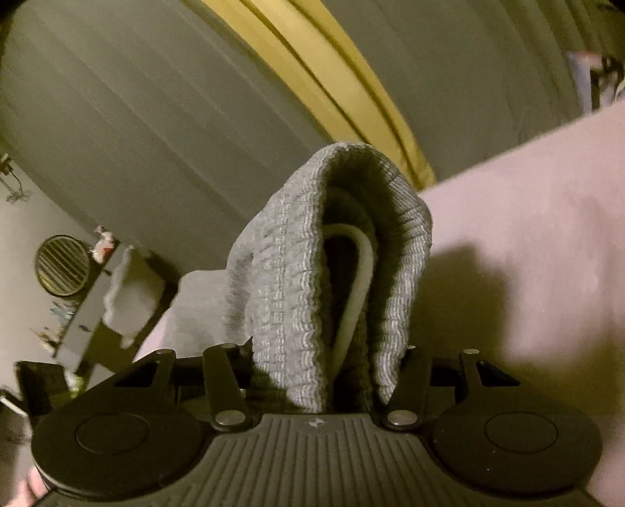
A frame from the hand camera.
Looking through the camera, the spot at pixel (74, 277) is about 54.8 inches away.
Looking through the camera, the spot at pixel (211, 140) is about 38.0 inches away.
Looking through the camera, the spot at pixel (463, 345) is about 8.5 inches away.
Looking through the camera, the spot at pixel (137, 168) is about 43.4 inches away.
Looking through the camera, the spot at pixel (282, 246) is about 3.6 inches away.
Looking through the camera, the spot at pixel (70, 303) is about 47.4 inches away.
